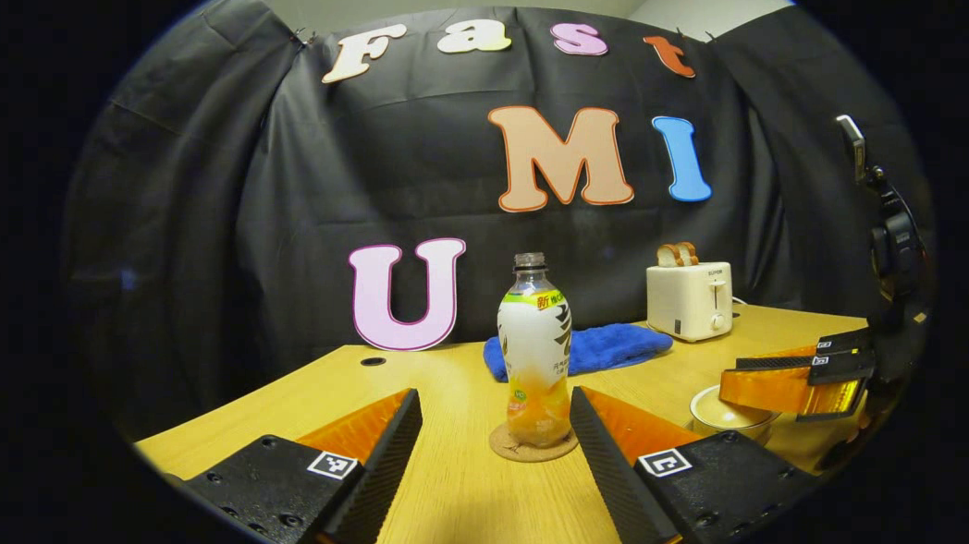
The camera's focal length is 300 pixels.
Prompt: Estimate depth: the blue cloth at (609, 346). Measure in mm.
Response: 455 mm.

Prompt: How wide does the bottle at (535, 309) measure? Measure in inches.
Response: 2.1 in.

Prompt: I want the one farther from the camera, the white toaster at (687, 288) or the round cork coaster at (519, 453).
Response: The white toaster.

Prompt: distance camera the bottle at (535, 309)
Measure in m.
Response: 0.216 m.

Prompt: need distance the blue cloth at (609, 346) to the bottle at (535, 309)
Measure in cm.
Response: 31.3 cm.

